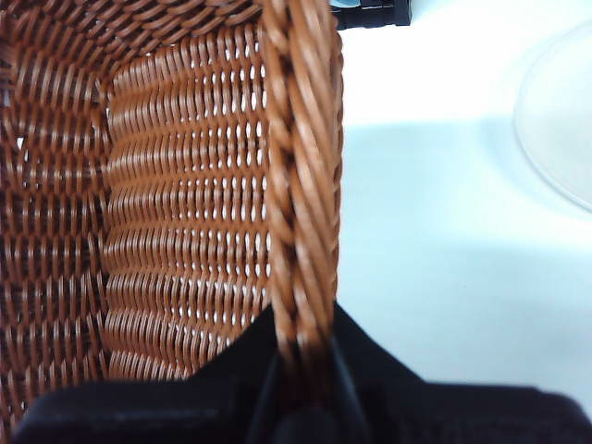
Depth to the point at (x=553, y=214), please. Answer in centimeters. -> 33.3
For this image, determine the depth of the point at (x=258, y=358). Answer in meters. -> 0.089
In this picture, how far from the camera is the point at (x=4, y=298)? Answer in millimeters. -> 228
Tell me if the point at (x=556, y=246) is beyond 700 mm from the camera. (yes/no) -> No.
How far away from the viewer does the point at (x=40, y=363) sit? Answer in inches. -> 9.3
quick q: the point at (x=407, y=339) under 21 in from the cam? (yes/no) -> Yes.
